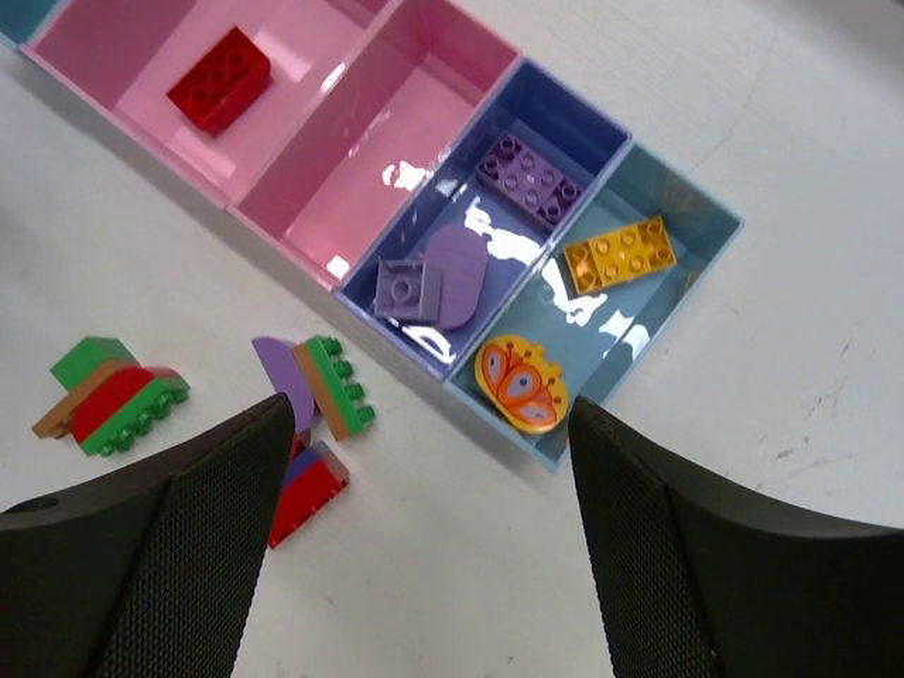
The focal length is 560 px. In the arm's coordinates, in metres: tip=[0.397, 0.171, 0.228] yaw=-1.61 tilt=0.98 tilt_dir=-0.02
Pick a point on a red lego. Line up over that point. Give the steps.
Red lego: at (230, 76)
Where the gripper would land: (452, 402)
Gap right in the picture ≈ -0.145 m
Gap up in the picture ≈ 0.208 m
Picture right, in the arm's axes = (cos(yaw), sin(yaw)) = (cos(-1.61), sin(-1.61)) = (-0.039, -0.999)
Picture up, in the arm's axes = (-sin(yaw), cos(yaw)) = (0.999, -0.039)
Move = gap right * picture right + gap up * picture up = -0.145 * (-0.039, -0.999) + 0.208 * (0.999, -0.039) = (0.213, 0.137) m
Goal = tip + move = (0.397, 0.171) + (0.213, 0.137) = (0.610, 0.308) m
Distance to move = sqrt(0.213^2 + 0.137^2) = 0.253 m
Lined up already (within 0.02 m)? 0.253 >= 0.02, so no
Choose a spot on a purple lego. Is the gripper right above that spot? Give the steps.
Purple lego: at (513, 168)
Where the gripper would land: (452, 402)
Gap right in the picture ≈ 0.037 m
Gap up in the picture ≈ 0.146 m
Picture right, in the arm's axes = (cos(yaw), sin(yaw)) = (cos(-1.61), sin(-1.61)) = (-0.039, -0.999)
Picture up, in the arm's axes = (-sin(yaw), cos(yaw)) = (0.999, -0.039)
Move = gap right * picture right + gap up * picture up = 0.037 * (-0.039, -0.999) + 0.146 * (0.999, -0.039) = (0.144, -0.043) m
Goal = tip + move = (0.397, 0.171) + (0.144, -0.043) = (0.541, 0.128) m
Distance to move = sqrt(0.144^2 + (-0.043)^2) = 0.150 m
Lined up (within 0.02 m)? 0.150 >= 0.02, so no
